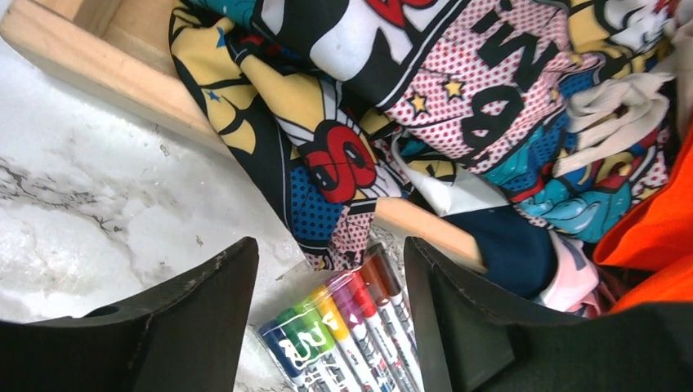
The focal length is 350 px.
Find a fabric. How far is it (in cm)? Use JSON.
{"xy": [520, 261], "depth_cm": 24.1}
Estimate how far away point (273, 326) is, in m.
0.213
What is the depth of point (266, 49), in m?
0.157
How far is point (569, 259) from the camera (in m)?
0.246
